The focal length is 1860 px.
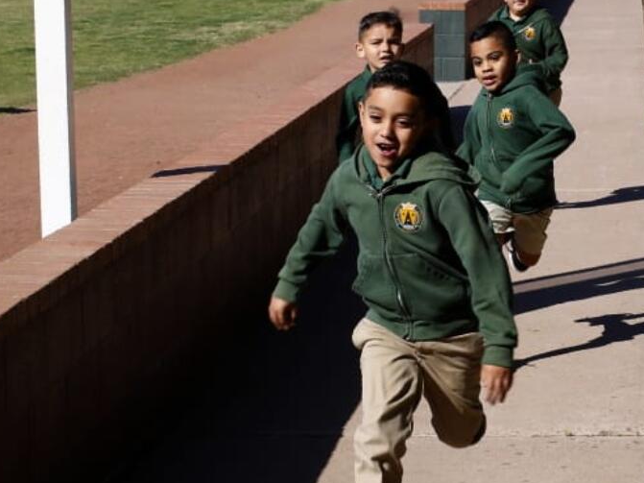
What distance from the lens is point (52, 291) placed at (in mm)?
6143

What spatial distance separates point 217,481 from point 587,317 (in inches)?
115

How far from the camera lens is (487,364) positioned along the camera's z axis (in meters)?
5.19

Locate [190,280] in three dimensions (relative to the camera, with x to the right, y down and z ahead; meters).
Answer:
(-0.56, 0.17, 7.97)

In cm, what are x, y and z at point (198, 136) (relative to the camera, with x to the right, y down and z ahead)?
(-106, -90, 1600)

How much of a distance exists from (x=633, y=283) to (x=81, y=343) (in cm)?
419

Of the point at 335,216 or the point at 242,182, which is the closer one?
the point at 335,216

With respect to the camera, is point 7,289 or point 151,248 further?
point 151,248

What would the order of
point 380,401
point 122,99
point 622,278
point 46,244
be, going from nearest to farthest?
point 380,401 < point 46,244 < point 622,278 < point 122,99

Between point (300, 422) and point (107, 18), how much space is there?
22.6 meters

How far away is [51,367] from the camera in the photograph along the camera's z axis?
6124mm

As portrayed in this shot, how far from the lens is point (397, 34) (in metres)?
7.99

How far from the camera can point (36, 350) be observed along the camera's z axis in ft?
19.6

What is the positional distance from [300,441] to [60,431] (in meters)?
1.27

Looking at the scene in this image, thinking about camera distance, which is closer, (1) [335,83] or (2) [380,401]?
(2) [380,401]

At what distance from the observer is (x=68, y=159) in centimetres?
806

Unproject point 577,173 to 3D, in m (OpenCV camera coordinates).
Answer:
(1.84, -0.49, 13.32)

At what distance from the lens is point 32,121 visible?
17.6m

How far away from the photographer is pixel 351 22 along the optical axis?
1092 inches

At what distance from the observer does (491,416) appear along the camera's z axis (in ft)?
24.6

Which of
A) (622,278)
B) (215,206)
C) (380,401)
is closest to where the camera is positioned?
(380,401)

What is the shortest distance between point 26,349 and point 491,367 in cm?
156

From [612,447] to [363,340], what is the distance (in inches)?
69.5
